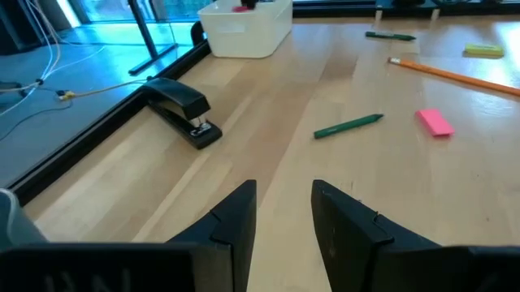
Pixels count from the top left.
Should a planner that only sees the right half of the picture be able to grasp the pink eraser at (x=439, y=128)?
Answer: yes
I want a half-size crop that includes the pink eraser. Which half do I discard, right or left?
Answer: left
